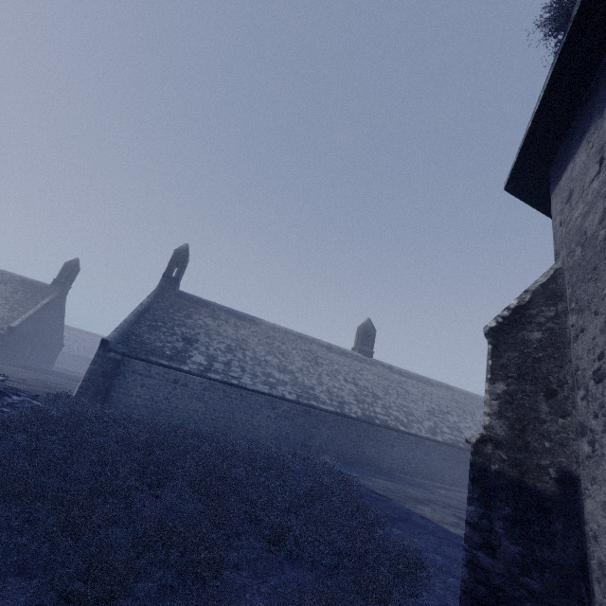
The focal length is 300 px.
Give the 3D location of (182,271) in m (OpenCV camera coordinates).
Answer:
(-9.87, -2.59, 24.77)

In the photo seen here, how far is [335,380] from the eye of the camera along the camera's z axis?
23.8 meters

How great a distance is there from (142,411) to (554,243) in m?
18.6

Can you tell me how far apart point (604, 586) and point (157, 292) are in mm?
24757

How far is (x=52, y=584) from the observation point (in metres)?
2.40

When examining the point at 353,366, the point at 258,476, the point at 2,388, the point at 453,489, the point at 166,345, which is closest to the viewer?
the point at 258,476

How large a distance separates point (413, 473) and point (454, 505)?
8.49m

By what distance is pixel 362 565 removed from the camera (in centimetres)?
396

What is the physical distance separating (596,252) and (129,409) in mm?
19140

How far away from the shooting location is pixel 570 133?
5.01m

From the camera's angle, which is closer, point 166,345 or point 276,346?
point 166,345

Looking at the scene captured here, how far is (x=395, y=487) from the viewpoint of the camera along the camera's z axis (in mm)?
14531

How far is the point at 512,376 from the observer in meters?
4.70

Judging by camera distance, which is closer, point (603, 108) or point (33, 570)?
point (33, 570)

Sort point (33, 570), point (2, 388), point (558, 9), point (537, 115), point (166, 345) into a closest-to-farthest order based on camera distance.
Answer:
point (33, 570)
point (558, 9)
point (537, 115)
point (2, 388)
point (166, 345)

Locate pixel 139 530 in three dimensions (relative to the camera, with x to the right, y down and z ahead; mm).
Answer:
(-1818, 2535, 3373)

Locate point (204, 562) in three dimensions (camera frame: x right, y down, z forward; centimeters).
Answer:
(-103, 273, 318)

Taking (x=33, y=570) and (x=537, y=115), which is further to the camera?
(x=537, y=115)

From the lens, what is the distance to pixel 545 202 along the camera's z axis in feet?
21.0

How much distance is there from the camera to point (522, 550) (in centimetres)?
385

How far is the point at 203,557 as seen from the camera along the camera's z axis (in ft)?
10.0

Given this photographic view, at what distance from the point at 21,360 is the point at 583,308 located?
143 ft

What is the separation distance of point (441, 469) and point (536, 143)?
23785mm
